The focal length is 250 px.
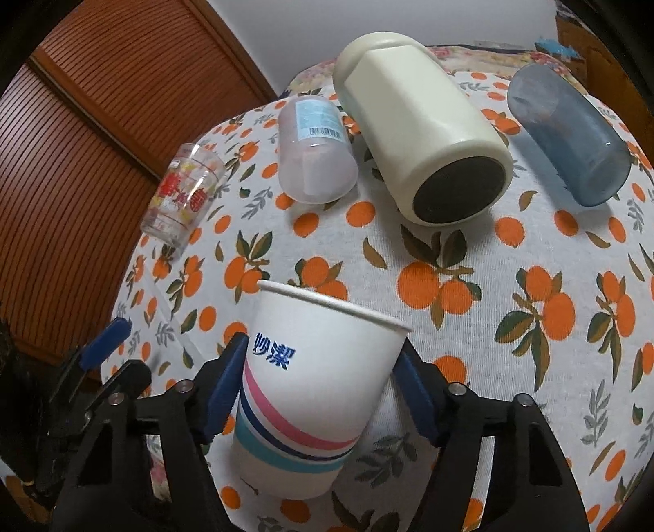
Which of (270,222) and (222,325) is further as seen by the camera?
(270,222)

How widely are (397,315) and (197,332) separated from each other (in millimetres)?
155

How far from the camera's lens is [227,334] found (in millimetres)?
171

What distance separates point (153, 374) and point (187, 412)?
18.1cm

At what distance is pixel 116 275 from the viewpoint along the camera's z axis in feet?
1.94

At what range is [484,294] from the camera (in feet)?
0.37

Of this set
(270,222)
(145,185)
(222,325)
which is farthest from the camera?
(145,185)

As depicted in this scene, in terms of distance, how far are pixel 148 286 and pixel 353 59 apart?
0.999 ft

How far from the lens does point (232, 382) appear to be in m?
0.09

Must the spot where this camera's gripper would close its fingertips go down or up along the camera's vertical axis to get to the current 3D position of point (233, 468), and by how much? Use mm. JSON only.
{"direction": "down", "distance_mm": 97}

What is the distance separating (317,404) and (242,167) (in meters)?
0.26

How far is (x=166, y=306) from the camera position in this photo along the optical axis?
21.6 centimetres

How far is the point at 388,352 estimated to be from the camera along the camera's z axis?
88 mm

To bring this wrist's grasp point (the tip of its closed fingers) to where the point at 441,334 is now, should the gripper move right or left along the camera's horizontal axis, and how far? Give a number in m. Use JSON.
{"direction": "right", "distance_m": 0.061}

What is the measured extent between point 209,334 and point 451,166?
0.629 feet

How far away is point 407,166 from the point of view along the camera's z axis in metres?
0.10

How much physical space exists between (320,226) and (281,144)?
0.219 feet

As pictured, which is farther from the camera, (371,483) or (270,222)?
(270,222)

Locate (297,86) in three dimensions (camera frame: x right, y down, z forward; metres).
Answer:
(-0.103, -0.841, 0.918)

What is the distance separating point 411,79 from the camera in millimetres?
97

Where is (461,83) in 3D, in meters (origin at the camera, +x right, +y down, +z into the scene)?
(0.158, -0.211, 0.188)

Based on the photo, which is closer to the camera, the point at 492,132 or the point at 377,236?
the point at 492,132

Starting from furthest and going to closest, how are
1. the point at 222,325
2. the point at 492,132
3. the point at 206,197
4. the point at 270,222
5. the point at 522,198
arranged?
1. the point at 206,197
2. the point at 270,222
3. the point at 222,325
4. the point at 522,198
5. the point at 492,132

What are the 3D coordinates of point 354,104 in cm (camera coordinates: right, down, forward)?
(2.2, -10.6, 13.4)

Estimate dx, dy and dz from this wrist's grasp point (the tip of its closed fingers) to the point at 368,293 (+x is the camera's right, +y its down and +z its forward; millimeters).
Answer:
(26, -24, 13)

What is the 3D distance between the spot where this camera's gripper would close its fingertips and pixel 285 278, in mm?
58

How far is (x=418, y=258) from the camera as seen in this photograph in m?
0.14
